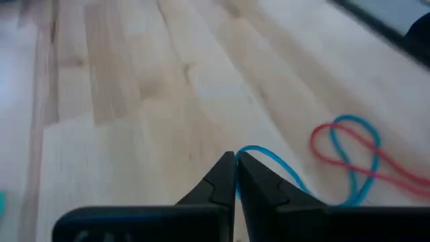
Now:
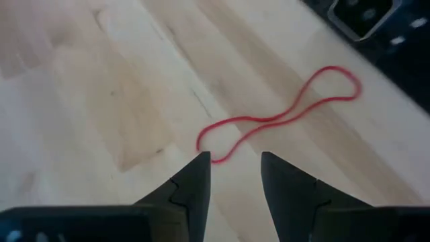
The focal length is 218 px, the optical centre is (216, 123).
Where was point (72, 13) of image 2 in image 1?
[164, 67]
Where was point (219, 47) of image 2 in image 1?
[316, 117]
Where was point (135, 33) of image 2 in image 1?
[222, 91]
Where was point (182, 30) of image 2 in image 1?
[273, 93]
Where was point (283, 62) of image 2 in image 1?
[404, 145]
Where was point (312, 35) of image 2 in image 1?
out of view
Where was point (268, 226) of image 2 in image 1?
out of view
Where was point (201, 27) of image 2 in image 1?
[294, 91]
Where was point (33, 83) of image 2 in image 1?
[117, 133]
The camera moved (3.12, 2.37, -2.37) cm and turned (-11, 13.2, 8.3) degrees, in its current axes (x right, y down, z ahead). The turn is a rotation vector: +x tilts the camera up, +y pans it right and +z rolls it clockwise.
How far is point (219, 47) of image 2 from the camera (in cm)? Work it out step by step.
Same point in image 1: (316, 117)
Lens distortion: small
Without the rotation = (316, 117) rotated by (11, -13.2, -8.3) degrees = (257, 66)
Disparity in x = 257 − 219 = 38 px
Pixels from centre = 257 − 216 = 41 px
Depth = (focal length × move right − pixels from centre × move ahead) / disparity = (218 × 3.12 − 41 × (-2.37)) / 38 = (680.16 − (-97.17)) / 38 = 777.33 / 38 = 20.5 cm
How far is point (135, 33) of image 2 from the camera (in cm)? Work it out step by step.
Same point in image 1: (222, 91)
Lens distortion: small
Without the rotation = (222, 91) rotated by (11, -13.2, -8.3) degrees = (162, 48)
Disparity in x = 162 − 135 = 27 px
Pixels from centre = 162 − 216 = -54 px
Depth = (focal length × move right − pixels from centre × move ahead) / disparity = (218 × 3.12 − (-54) × (-2.37)) / 27 = (680.16 − 127.98) / 27 = 552.18 / 27 = 20.5 cm
